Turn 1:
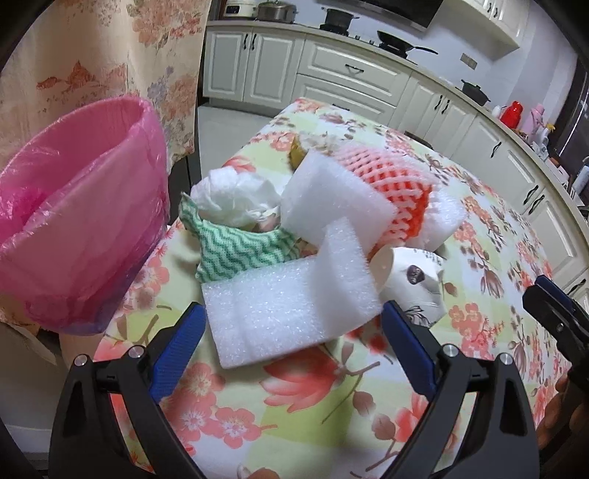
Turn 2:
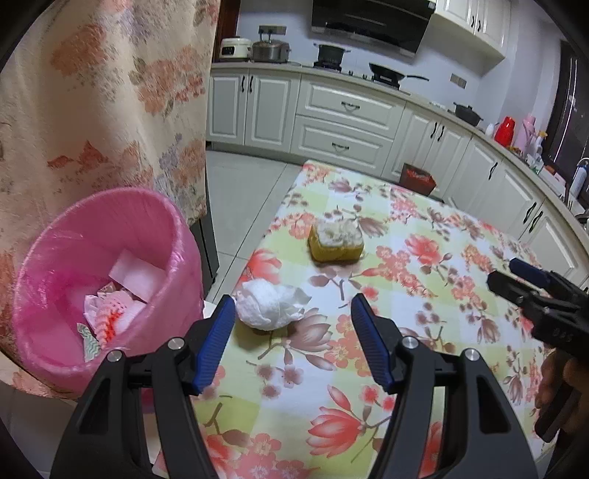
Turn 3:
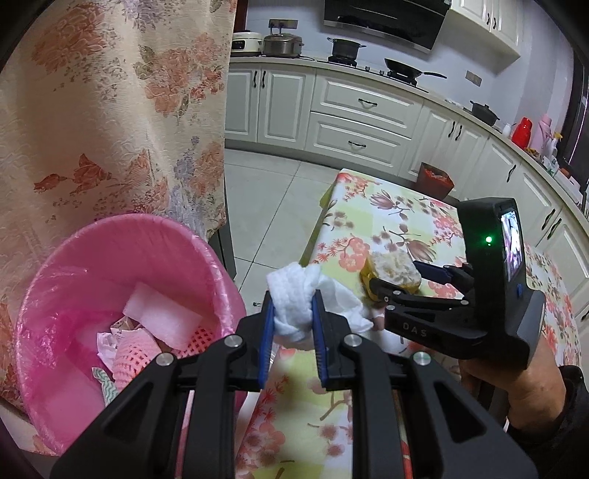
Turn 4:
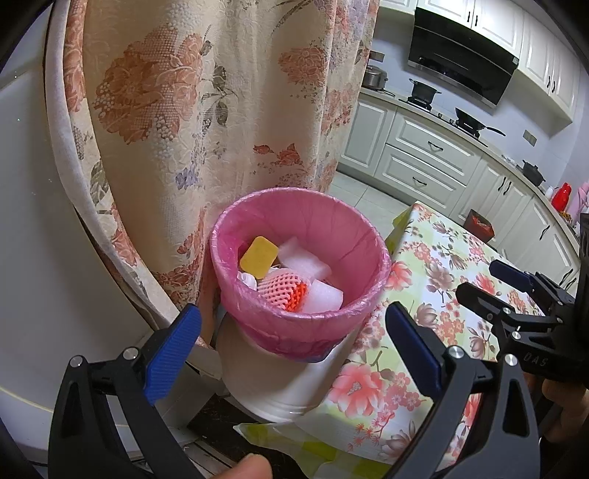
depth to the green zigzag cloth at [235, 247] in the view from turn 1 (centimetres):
13.4
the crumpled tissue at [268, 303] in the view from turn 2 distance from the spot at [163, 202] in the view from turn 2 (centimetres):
15.6
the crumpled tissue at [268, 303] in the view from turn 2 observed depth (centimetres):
19.1
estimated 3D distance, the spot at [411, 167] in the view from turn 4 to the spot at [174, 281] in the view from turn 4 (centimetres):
179.8
